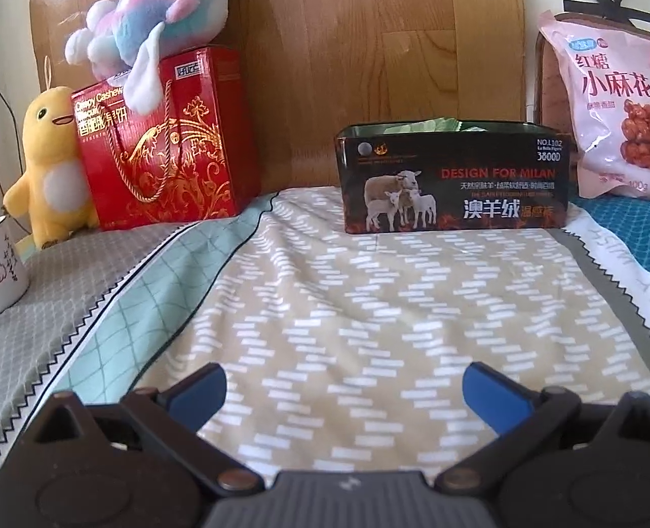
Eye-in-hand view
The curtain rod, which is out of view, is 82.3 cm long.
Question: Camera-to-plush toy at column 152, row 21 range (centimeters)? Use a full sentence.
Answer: The plush toy at column 152, row 21 sits 29.3 cm from the camera.

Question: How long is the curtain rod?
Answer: The curtain rod is 82.3 cm long.

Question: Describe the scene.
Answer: A gripper with blue pads reaches over a bed with a patterned beige, teal and grey cover. Plush toys, a red gift box, a black box and a pink snack bag are arranged toward the back. Behind them is a wooden panel.

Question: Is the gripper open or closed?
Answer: Open

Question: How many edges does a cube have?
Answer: A cube has 12 edges.

